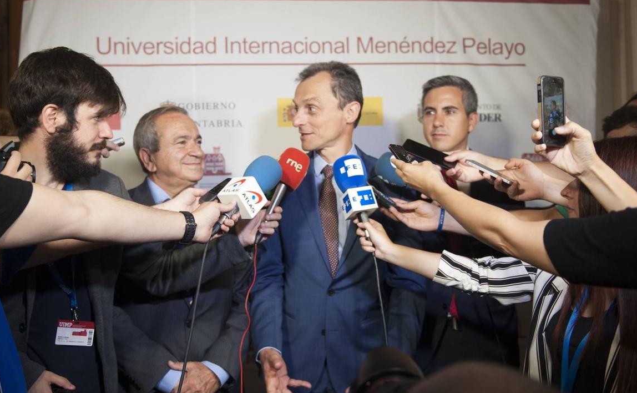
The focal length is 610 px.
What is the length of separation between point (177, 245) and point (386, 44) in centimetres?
224

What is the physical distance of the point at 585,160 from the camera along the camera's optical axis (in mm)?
1911

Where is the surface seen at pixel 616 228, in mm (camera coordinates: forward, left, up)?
(1491, -720, -77)

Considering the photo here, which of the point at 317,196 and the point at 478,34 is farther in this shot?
the point at 478,34

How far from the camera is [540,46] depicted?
4381 millimetres

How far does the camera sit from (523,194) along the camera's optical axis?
102 inches

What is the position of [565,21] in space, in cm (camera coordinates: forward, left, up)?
(443, -178, 126)

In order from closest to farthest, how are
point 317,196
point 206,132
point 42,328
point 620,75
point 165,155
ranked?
point 42,328 → point 317,196 → point 165,155 → point 206,132 → point 620,75

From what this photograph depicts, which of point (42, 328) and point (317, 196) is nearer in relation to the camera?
point (42, 328)

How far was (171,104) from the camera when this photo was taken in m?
4.00

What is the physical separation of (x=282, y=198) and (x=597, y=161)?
139 cm

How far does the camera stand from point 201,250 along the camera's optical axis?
2.72 meters

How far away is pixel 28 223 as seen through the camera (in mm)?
1648

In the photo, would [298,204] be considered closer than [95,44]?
Yes

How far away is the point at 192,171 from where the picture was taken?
3.44 meters

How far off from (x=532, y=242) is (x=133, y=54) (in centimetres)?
318

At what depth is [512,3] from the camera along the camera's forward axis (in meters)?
4.39

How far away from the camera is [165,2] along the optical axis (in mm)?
4097

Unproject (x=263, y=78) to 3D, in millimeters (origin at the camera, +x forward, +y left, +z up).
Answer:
(4162, 372, 802)

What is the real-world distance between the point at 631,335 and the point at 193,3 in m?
3.39

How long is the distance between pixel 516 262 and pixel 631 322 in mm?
710

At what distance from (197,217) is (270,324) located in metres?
0.75

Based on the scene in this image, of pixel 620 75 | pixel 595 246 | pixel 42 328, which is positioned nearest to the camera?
pixel 595 246
